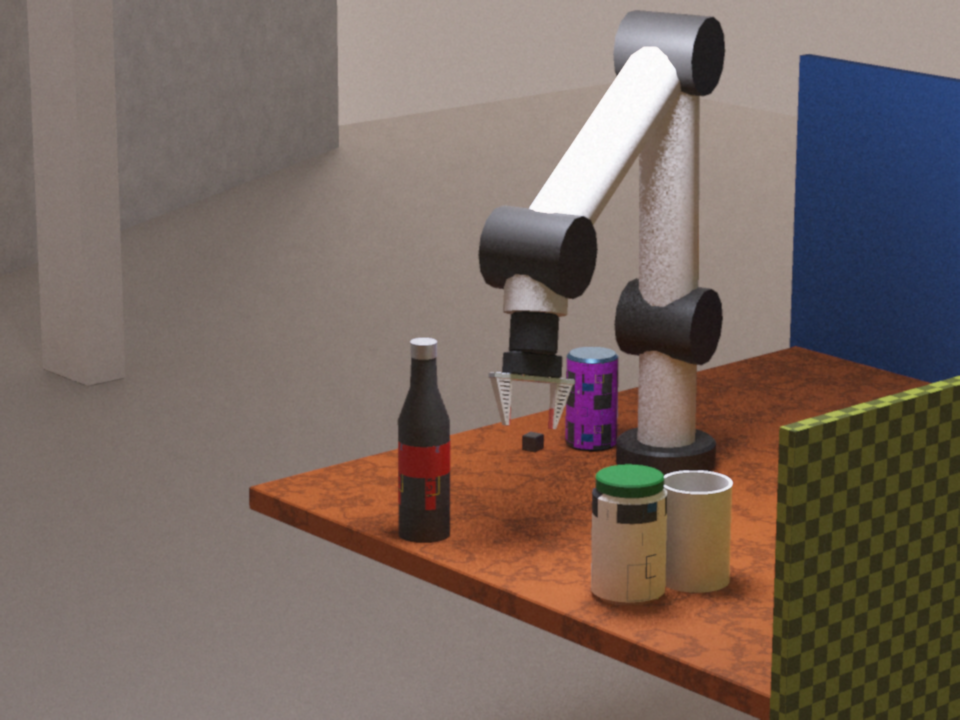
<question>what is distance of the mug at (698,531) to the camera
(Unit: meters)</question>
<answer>2.93m.</answer>
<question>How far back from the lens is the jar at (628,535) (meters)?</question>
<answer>2.88m.</answer>
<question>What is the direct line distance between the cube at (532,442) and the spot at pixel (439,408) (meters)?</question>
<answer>0.37m.</answer>
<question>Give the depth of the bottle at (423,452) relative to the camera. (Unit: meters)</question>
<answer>3.07m.</answer>
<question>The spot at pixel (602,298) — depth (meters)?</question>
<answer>6.58m.</answer>
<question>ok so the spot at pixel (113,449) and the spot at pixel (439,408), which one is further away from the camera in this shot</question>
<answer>The spot at pixel (113,449).</answer>
